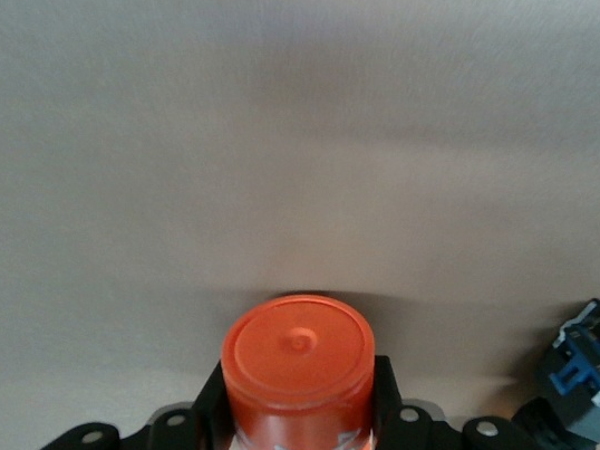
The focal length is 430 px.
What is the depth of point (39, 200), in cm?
13.2
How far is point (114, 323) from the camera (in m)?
0.155
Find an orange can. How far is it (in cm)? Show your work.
Position in the image: (298, 353)
Endpoints: (226, 386), (371, 386)
Apparent span = 371 - 226 = 145 px
Actual span ≈ 4.0 cm
Distance from the camera = focal length × actual span / apparent span = 430 × 4.0 / 145 = 11.9 cm
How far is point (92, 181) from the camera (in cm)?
13.0
